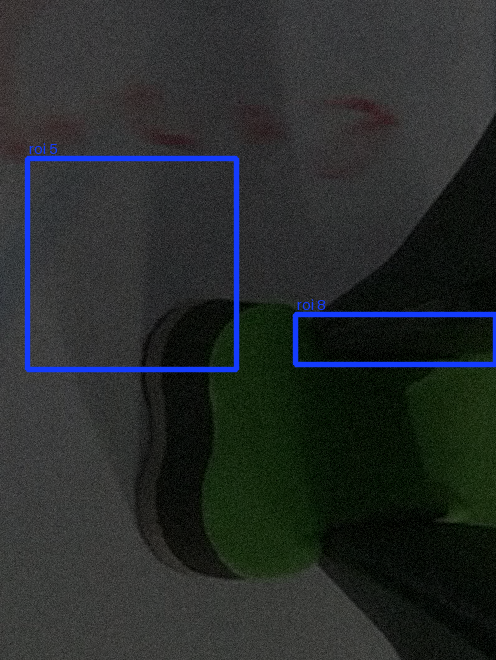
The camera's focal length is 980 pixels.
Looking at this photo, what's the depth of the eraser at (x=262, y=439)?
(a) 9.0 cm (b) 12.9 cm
(b) 12.9 cm
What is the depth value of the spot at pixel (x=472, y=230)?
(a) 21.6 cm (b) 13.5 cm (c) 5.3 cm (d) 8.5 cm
(d) 8.5 cm
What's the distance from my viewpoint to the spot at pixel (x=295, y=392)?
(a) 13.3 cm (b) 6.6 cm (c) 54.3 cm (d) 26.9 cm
(a) 13.3 cm
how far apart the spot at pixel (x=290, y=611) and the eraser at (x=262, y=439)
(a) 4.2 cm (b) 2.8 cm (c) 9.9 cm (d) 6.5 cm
(a) 4.2 cm
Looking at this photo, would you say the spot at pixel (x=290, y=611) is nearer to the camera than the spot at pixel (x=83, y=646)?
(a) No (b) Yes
(a) No
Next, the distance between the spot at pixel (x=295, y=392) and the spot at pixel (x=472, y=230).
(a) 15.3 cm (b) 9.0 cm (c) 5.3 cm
(c) 5.3 cm
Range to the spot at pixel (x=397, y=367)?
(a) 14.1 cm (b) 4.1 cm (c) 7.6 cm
(a) 14.1 cm
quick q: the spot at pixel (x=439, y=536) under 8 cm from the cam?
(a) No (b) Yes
(a) No
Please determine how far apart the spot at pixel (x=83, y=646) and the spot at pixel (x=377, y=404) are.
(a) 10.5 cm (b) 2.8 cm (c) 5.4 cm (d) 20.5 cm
(c) 5.4 cm
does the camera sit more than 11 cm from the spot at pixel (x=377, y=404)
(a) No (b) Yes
(b) Yes
